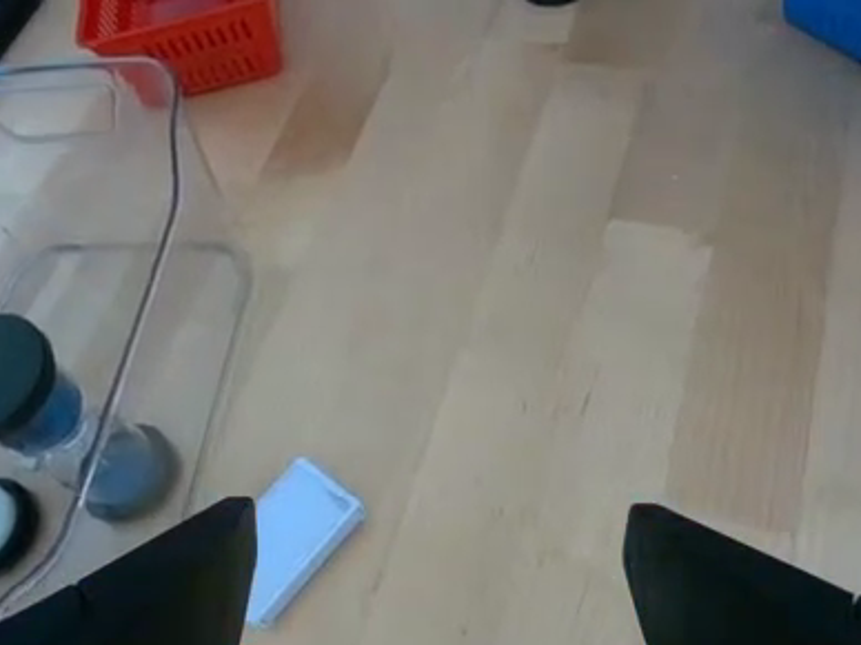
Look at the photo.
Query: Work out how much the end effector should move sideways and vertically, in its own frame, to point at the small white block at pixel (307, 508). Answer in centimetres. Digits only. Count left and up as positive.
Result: (3.6, -8.1)
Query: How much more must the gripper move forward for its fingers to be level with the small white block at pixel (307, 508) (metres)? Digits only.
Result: 0.160
